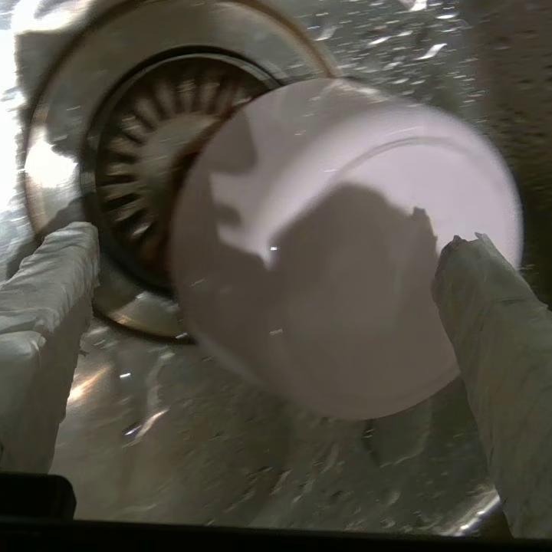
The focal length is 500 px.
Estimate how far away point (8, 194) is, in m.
0.154
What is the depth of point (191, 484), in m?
0.203
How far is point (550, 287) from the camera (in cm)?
24.2
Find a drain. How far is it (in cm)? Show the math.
Location: (143, 181)
Opposite edges: (107, 249), (211, 52)
Apparent span = √((211 − 107)² + (249 − 52)²) = 223 px
Physical span ≈ 7.4 cm
Depth = focal length × physical span ÷ apparent span = 500 × 7.4 ÷ 223 = 16.6 cm
